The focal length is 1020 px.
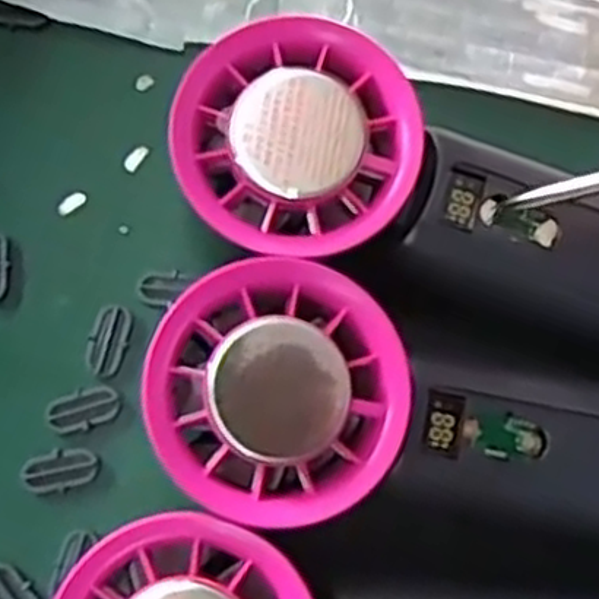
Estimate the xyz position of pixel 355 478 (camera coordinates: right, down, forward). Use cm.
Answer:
(1.2, 3.9, 22.4)

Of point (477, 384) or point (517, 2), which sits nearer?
point (477, 384)

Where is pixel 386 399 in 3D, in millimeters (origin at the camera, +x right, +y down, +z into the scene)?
(19, 22, 228)

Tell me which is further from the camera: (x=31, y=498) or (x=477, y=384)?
(x=31, y=498)

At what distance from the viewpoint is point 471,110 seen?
28.8cm

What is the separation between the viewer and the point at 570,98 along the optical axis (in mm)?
290

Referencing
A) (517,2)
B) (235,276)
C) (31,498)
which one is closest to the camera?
(235,276)

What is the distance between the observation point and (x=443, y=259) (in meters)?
0.249

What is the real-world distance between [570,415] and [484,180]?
59mm

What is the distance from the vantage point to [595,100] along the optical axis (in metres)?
0.291

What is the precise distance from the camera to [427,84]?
28.7 cm

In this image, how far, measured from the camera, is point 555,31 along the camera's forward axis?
29.4cm

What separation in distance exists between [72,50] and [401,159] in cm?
11.1

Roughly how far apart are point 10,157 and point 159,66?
49 millimetres

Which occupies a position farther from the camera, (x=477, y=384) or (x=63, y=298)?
(x=63, y=298)

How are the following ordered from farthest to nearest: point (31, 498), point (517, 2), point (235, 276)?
point (517, 2)
point (31, 498)
point (235, 276)

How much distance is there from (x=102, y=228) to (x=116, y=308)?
0.077 feet

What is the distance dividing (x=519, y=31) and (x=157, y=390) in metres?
0.155

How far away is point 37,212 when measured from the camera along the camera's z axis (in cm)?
28.2

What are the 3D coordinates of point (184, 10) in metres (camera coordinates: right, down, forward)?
(-0.033, -0.083, 0.291)

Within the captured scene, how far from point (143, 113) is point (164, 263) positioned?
0.045m

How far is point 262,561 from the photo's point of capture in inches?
8.64

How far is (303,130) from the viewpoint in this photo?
23.2cm
